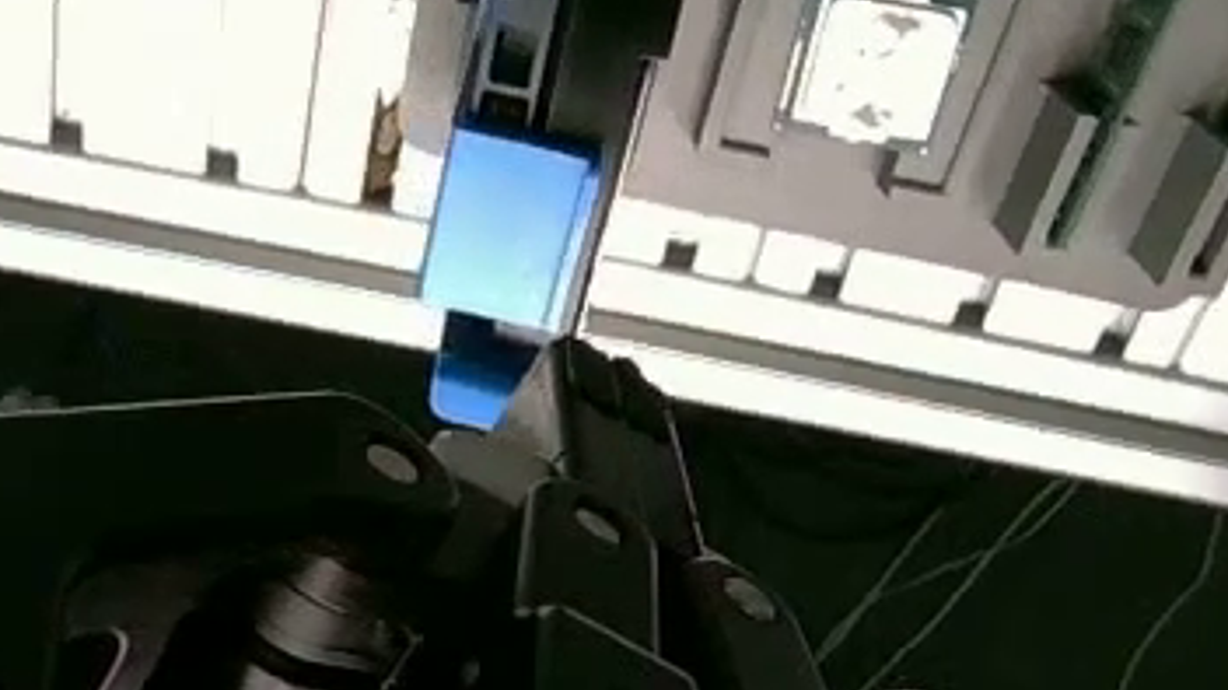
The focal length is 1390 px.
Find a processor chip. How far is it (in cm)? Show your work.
Position in the image: (872, 71)
Opposite edges: (805, 37), (948, 84)
Span in the image = sqrt((948 - 805)^2 + (84 - 37)^2) = 151 px
True span: about 3.5 cm
Depth = focal length * true span / span in the image = 1390 * 3.5 / 151 = 32.2 cm
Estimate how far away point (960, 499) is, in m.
1.372
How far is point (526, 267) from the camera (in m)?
0.194
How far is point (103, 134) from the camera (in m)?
0.348
